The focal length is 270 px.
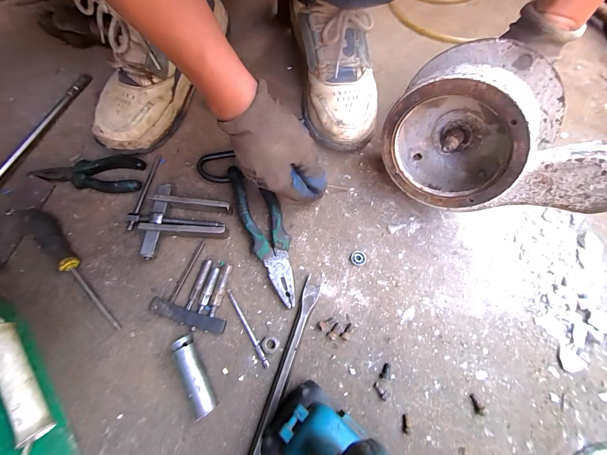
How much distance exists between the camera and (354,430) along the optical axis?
225 mm

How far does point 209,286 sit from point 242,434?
161 millimetres

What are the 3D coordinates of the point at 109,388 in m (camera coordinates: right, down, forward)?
(-0.214, 0.177, 0.299)

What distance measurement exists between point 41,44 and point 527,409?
864 millimetres

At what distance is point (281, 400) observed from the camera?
0.949ft

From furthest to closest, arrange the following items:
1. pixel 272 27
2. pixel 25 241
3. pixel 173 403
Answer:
pixel 272 27
pixel 25 241
pixel 173 403

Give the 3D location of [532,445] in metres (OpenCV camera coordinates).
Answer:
(0.244, 0.234, 0.290)

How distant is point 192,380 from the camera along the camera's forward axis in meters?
0.28

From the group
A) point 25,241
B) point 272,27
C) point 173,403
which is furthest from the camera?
point 272,27

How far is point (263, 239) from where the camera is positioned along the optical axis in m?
0.34

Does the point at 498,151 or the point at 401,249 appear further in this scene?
the point at 401,249

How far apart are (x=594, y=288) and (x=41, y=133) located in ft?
2.59

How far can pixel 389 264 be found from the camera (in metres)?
0.35

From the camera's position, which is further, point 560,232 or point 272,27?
point 272,27

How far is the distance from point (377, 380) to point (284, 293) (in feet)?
0.47

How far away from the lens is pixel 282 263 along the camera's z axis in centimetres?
33.4

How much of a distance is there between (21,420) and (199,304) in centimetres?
16.0

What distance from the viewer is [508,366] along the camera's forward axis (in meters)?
0.32

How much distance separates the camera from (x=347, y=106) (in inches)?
14.82

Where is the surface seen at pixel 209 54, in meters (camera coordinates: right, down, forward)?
(-0.081, -0.149, 0.233)

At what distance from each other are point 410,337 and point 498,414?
4.61 inches

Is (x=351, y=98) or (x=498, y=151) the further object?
(x=351, y=98)

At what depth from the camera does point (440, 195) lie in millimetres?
321
